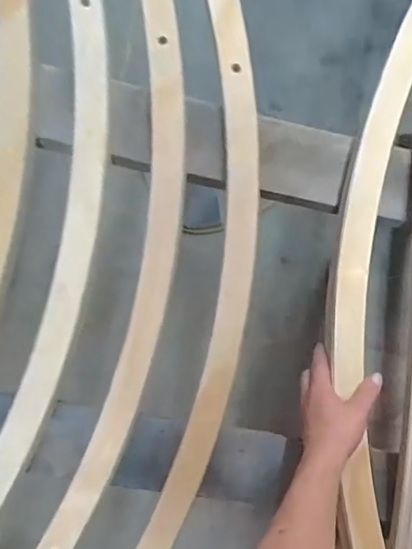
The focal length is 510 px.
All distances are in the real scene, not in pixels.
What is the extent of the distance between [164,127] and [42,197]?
0.179 metres

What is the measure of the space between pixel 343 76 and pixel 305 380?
1.094 meters

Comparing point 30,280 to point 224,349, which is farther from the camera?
point 30,280

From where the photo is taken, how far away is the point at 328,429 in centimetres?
52.0

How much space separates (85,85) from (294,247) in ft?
2.433

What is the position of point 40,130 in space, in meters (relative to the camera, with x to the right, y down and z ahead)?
(-0.193, -0.166, 0.713)

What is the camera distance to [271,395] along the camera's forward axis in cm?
128.0

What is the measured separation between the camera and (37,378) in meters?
0.627

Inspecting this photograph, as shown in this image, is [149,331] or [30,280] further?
[30,280]

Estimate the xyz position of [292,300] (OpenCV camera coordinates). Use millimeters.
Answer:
(226, 71, 1320)

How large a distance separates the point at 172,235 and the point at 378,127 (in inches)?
10.73

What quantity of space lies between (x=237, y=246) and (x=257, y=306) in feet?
2.207

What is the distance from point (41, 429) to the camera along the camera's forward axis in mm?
624

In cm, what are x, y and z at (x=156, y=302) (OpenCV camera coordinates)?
(-5.5, 3.7, 63.0)

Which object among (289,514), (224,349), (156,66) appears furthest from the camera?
(156,66)

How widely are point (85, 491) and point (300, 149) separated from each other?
500mm

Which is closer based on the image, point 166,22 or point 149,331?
point 149,331

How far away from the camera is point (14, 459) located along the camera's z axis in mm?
614

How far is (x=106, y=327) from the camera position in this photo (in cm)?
67.7

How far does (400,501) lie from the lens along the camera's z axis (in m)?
0.555

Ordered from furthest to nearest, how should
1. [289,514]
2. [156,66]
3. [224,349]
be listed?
1. [156,66]
2. [224,349]
3. [289,514]

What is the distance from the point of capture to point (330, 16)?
1.466 metres

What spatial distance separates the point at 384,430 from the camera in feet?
2.155
